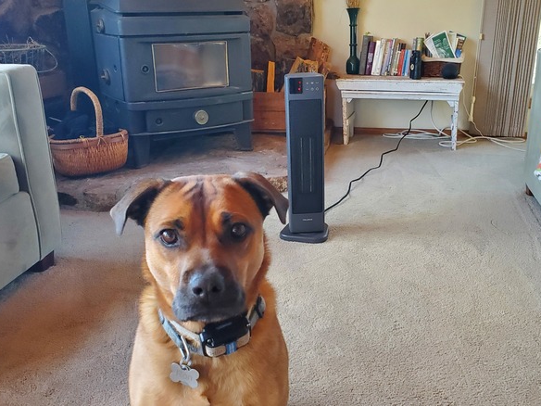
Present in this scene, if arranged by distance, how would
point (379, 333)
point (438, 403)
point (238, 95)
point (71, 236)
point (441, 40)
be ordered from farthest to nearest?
point (441, 40) → point (238, 95) → point (71, 236) → point (379, 333) → point (438, 403)

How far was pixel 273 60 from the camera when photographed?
12.7ft

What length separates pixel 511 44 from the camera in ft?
11.8

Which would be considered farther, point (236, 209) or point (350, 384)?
point (350, 384)

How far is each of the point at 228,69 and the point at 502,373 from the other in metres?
2.17

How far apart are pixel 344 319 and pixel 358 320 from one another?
0.15 ft

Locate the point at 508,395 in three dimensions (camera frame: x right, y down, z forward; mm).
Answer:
(590, 478, 1330)

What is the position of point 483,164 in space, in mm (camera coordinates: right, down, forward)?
(1280, -232, 3233)

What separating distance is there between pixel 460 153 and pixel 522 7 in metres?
1.04

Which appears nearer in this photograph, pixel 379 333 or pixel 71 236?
pixel 379 333

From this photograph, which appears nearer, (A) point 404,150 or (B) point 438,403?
(B) point 438,403

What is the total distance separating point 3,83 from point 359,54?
2.62 metres

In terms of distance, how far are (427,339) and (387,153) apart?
209cm

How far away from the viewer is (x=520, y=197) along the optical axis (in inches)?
104

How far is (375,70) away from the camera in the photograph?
3.77 meters

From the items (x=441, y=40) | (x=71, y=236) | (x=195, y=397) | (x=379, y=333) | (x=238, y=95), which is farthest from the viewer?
(x=441, y=40)

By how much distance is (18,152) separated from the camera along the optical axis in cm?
185

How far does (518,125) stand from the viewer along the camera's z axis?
3790 mm

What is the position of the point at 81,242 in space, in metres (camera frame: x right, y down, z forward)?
(-0.76, 0.16, 2.27)

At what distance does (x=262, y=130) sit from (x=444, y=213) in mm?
1532

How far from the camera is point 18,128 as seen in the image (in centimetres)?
184

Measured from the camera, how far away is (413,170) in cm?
317

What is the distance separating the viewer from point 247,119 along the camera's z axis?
125 inches
